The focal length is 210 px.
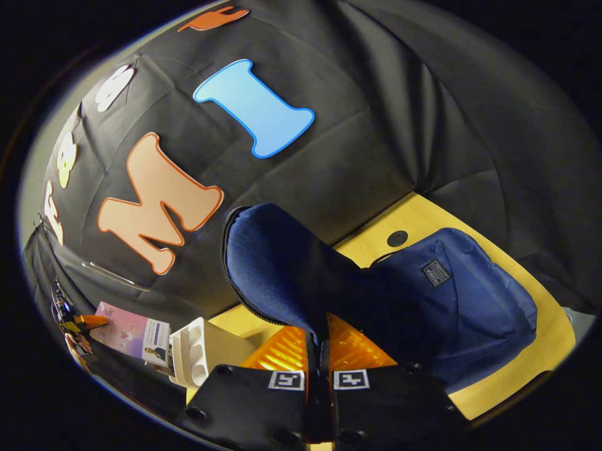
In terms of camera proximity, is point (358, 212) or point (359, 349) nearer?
point (359, 349)

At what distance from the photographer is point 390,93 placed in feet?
1.112

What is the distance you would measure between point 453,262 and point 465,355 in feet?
0.541

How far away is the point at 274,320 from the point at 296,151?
38.1 cm

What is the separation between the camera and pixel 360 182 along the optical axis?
0.458 metres

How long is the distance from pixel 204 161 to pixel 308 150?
0.767 feet

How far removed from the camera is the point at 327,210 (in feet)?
1.592

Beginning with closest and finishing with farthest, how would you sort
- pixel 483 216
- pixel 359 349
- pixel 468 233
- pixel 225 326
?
pixel 359 349
pixel 468 233
pixel 483 216
pixel 225 326

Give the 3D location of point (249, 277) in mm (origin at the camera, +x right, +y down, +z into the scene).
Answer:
(-32, 35, 115)

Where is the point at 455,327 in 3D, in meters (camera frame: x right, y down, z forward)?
(0.200, 0.153, 0.173)

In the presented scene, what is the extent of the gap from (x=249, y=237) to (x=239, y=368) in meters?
0.084

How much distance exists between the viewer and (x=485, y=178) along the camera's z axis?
38.8 cm

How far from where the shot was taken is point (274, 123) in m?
0.368

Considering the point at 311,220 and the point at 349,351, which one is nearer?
the point at 349,351

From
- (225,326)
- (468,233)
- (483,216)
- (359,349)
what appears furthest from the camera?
(225,326)

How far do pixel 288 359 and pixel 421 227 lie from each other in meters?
0.432

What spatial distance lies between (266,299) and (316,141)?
38.6 cm

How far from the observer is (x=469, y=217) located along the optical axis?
40.4 cm

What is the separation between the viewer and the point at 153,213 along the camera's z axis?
424 mm

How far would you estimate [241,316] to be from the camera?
0.612m

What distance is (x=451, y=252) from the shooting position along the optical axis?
251 mm

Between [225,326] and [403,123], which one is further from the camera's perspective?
[225,326]

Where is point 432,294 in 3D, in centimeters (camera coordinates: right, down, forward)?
(18.7, 11.4, 22.8)
